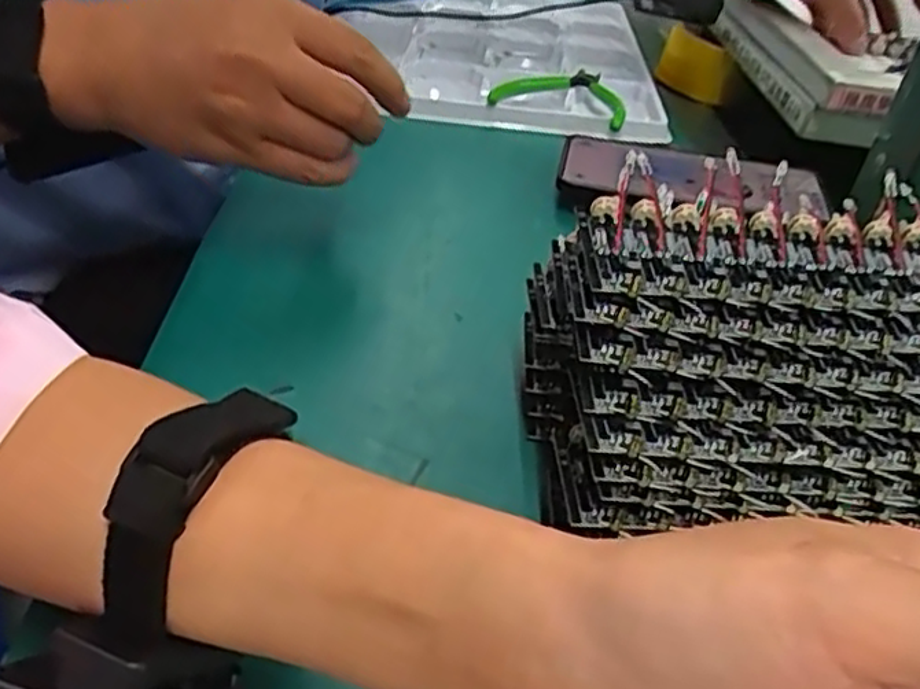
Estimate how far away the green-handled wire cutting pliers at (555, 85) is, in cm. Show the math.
Opposite edges: (491, 89), (626, 116)
Real span across the line of sight ~ 10.4 cm
Span in pixels = sqrt((626 - 491)**2 + (116 - 89)**2) = 138 px
Focal length ~ 820 px
Distance = focal length * real span / span in pixels = 820 * 10.4 / 138 = 61.8 cm
